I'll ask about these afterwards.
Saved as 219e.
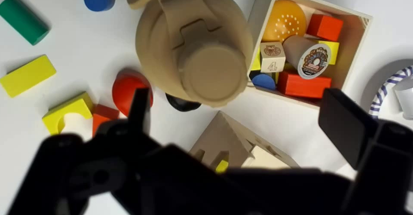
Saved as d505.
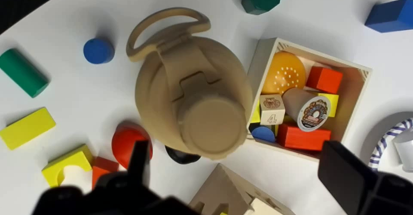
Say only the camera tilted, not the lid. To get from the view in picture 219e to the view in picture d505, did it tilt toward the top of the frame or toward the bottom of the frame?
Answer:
Toward the top of the frame.
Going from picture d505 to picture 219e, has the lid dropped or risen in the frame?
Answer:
Risen.
